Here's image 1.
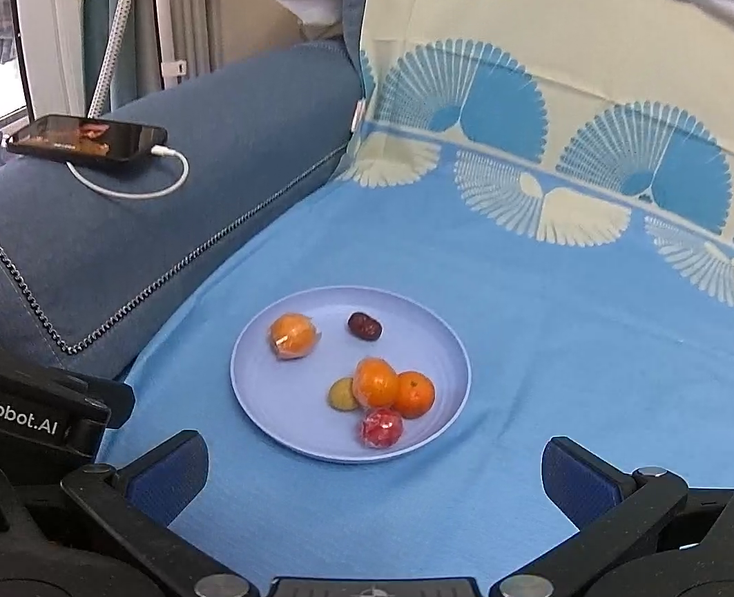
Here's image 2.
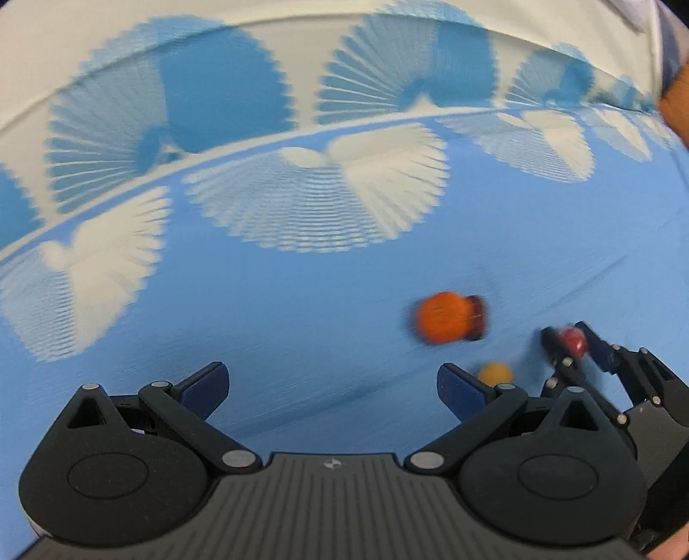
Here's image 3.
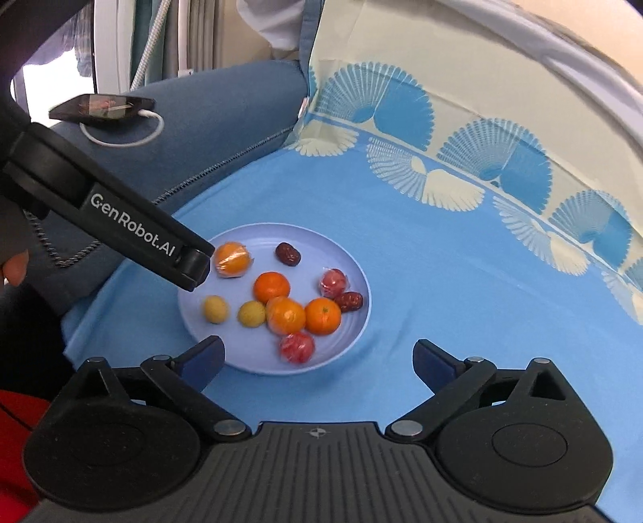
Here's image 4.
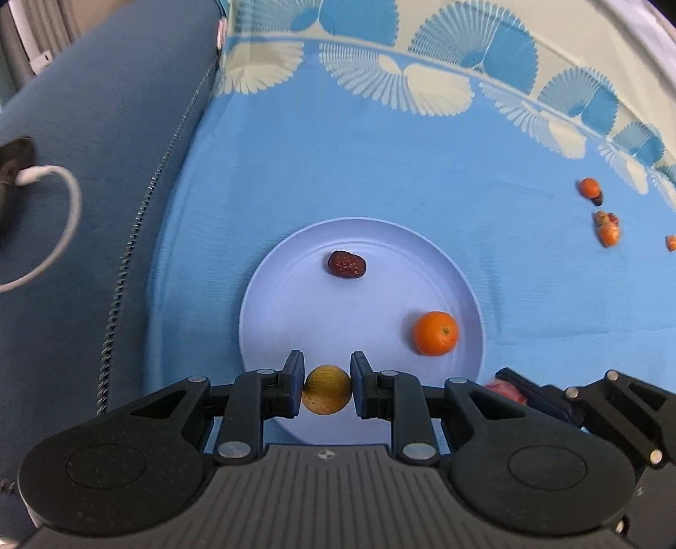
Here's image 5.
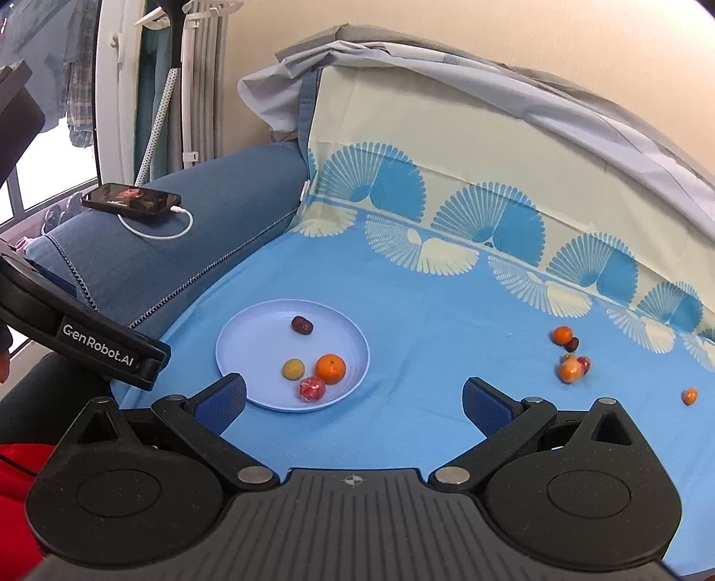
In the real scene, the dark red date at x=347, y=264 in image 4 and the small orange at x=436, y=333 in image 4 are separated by 93 mm, point to point.
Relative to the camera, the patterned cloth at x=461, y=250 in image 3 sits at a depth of 436 mm.
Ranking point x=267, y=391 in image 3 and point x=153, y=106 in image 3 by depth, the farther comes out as point x=153, y=106 in image 3.
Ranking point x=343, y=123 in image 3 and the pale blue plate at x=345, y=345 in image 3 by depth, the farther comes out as point x=343, y=123 in image 3.
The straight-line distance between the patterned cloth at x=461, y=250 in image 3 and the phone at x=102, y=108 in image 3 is 549 mm.
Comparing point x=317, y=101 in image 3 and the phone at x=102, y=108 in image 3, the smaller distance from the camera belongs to the phone at x=102, y=108 in image 3.
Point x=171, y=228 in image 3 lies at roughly 88 mm from the camera.
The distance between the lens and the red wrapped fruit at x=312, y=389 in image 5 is 370 mm.
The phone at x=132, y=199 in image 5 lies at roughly 393 mm from the camera.
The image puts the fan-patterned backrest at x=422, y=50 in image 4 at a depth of 423 mm.
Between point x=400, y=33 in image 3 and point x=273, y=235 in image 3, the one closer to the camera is point x=273, y=235 in image 3.
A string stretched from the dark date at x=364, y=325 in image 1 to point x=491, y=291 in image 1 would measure 165 mm.
